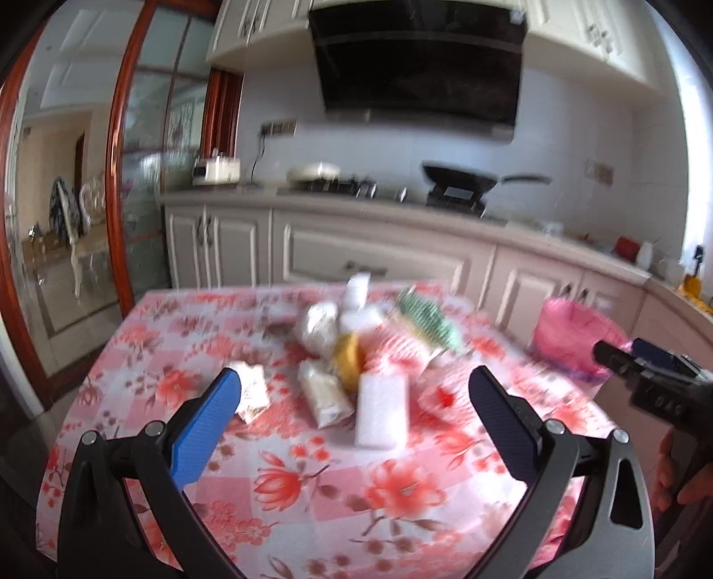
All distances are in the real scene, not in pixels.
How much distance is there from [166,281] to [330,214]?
132.9cm

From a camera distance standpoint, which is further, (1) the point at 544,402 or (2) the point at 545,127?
(2) the point at 545,127

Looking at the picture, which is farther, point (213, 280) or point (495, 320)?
point (213, 280)

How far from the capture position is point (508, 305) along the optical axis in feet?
2.39

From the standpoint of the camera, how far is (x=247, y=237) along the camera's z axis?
99.8 centimetres

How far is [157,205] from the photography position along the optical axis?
4.197ft

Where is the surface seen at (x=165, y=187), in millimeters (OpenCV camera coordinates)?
(-1150, -642, 1292)

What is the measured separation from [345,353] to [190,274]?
1229mm

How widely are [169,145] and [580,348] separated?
78.65 inches

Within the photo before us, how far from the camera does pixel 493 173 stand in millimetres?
1073

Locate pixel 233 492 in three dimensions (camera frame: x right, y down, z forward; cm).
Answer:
(-11.8, 19.3, 19.4)

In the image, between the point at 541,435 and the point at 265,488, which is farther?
the point at 265,488

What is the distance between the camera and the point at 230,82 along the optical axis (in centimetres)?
129.3

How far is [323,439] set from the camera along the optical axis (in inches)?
10.86

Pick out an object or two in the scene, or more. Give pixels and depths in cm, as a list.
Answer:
- white rectangular foam block (383, 409): 27.4 cm
- crumpled white printed paper (250, 392): 28.0 cm
- cream plastic wrapper (322, 396): 31.0 cm
- green-and-white zigzag cloth (427, 321): 40.8 cm

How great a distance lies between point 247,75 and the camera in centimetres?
130.6

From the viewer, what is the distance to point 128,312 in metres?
1.17

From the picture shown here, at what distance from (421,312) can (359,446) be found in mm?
225
